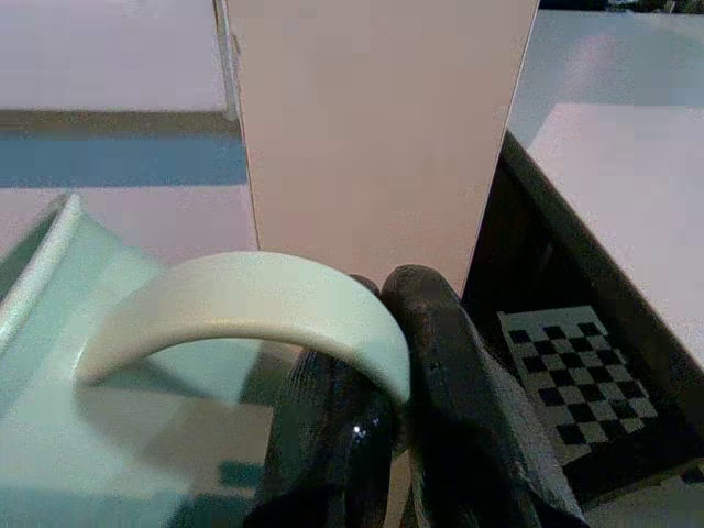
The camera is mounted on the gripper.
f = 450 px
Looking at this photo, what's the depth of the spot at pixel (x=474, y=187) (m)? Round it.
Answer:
Approximately 0.20m
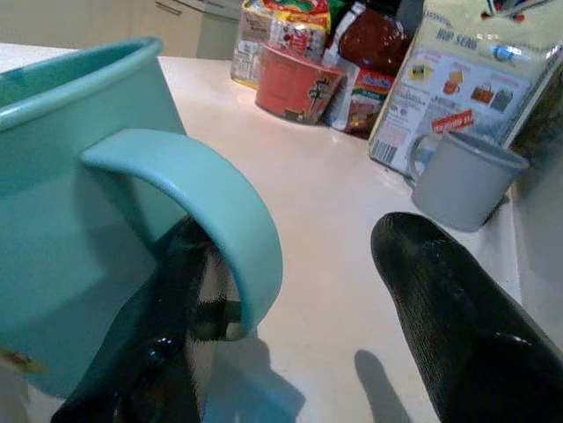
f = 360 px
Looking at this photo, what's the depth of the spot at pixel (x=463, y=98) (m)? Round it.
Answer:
Approximately 0.39m
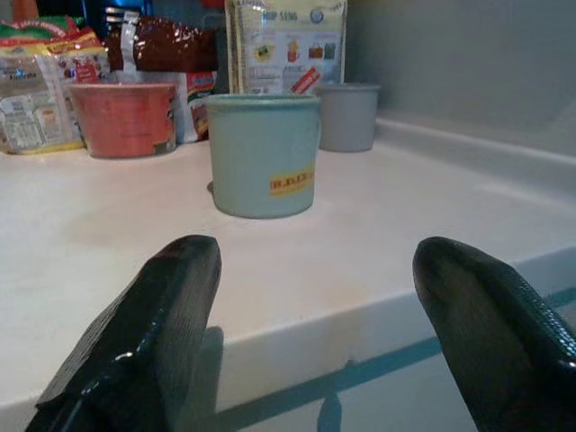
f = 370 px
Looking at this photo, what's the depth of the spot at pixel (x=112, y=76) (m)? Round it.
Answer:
Approximately 0.50m
